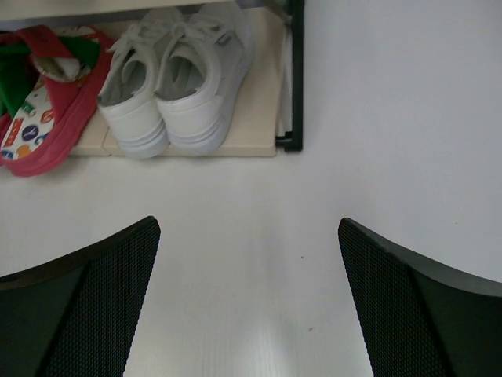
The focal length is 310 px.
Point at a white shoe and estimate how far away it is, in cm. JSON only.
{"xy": [206, 60], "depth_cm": 32.9}
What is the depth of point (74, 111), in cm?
39.6
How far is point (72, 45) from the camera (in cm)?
42.1
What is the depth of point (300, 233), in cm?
33.8
